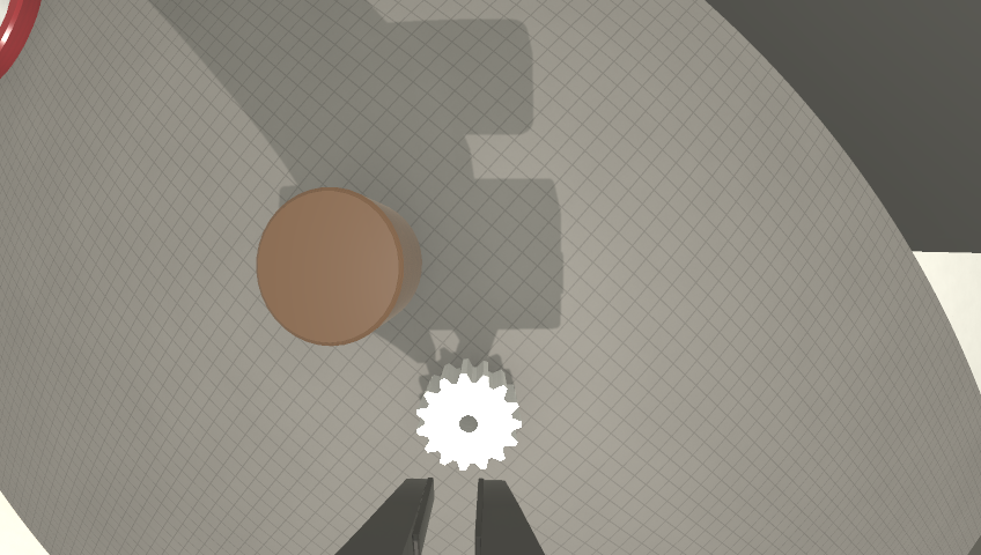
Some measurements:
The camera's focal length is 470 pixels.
### Along the hand's up/down axis, how far is the cylinder from the gripper's pointing line?
Estimate: 2 in up.

### Before approaching point 263,530, how far must I move horizontally and vertically to be lined up?
4 in left and 3 in down should do it.

### Left or right: where is the cylinder relative to the jaws?
Left, that's it.

### lateral delta fingertips to point 85,519
About 10 in left.

### If the gripper moves 4 in in the direction it points, is it still short of the gear, or not?
No

### Say the move that gets the fingers lined up with point 681,103.
4 in right and 5 in up should do it.

